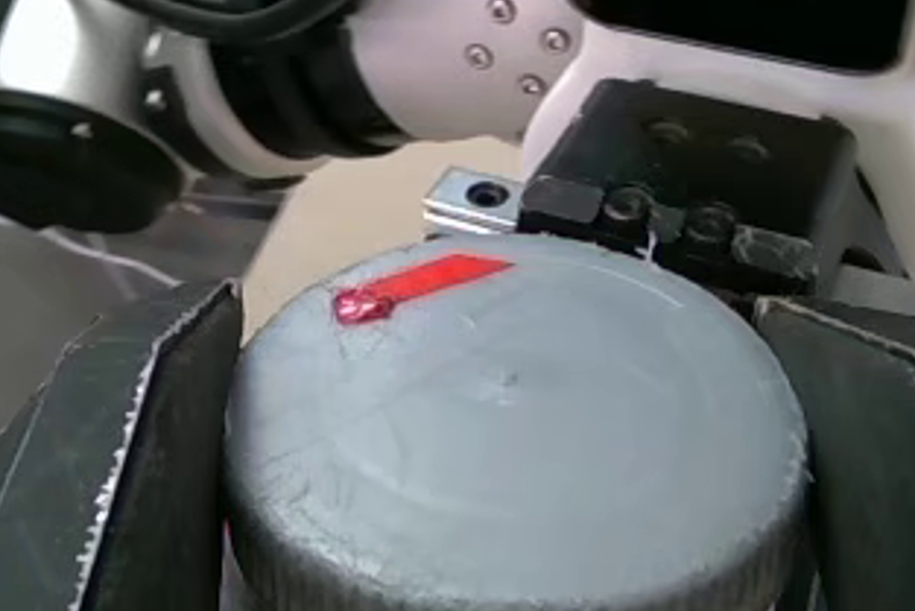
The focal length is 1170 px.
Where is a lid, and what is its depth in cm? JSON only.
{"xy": [515, 498], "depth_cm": 8.0}
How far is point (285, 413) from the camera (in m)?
0.087
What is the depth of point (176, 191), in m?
0.317
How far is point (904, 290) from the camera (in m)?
0.135
